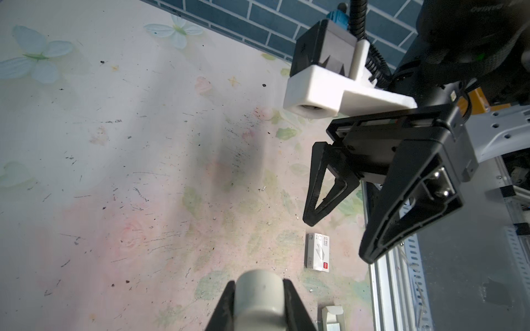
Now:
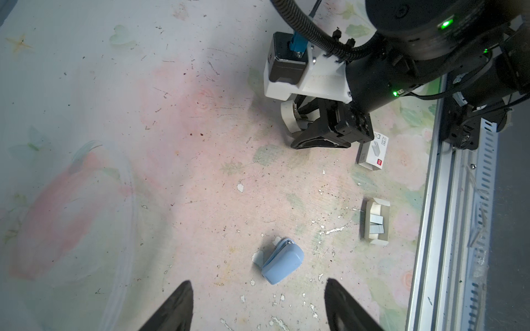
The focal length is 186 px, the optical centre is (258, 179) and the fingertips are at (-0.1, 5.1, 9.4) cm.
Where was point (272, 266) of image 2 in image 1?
out of view
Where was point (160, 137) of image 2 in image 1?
[68, 301]
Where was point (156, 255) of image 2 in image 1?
out of view
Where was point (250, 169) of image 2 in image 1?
[192, 310]
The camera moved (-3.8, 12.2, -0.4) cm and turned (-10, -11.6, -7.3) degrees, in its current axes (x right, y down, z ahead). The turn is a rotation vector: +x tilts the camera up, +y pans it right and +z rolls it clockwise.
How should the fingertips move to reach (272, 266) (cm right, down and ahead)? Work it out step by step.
Match in image 1: out of view, so can't triangulate
Depth ≈ 24.2 cm
Right of the camera ≈ 1.9 cm
Down from the camera ≈ 10.5 cm
From the fingertips = (right, down, depth) − fingertips = (1.9, 10.5, 24.2) − (-0.1, 5.1, 9.4) = (2.0, 5.4, 14.8) cm
Would the fingertips close on that exact spot? no
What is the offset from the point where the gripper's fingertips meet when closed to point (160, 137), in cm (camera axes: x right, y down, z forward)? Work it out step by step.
Match in image 1: (68, 301)
Lens distortion: small, but non-square pixels can throw off triangulation
Depth ≈ 27.8 cm
Right of the camera ≈ -14.5 cm
Down from the camera ≈ -5.9 cm
From the fingertips = (right, down, depth) − fingertips = (-14.5, -5.9, 27.8) − (-0.1, 5.1, 9.4) = (-14.4, -11.0, 18.4) cm
Would the fingertips close on that exact spot? no
